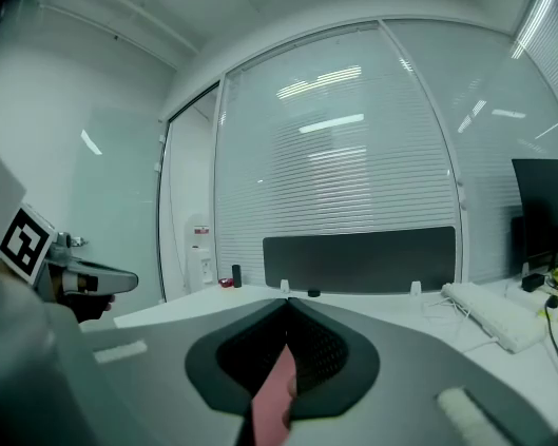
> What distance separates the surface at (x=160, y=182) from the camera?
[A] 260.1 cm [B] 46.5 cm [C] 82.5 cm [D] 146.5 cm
D
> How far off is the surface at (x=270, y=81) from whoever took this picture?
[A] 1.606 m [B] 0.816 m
B
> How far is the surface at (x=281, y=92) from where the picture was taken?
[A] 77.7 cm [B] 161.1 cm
A
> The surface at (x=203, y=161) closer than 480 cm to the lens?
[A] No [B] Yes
B
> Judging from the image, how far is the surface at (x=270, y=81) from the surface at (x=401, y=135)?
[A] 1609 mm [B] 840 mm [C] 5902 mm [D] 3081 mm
B
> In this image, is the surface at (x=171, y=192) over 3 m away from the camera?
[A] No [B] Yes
A
